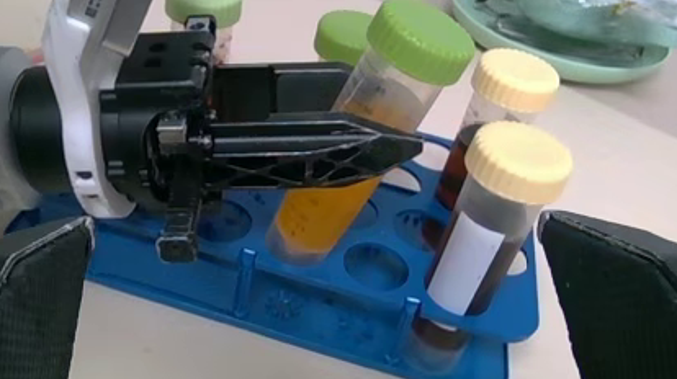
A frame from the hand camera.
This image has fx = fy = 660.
After rotating the image 180 degrees, does the green cap at (x=412, y=35) appear to the left of the cream cap at (x=514, y=159)? Answer: no
If the cream cap at (x=514, y=159) is the target, which direction of camera turn would worsen the aim, right or left? Answer: left
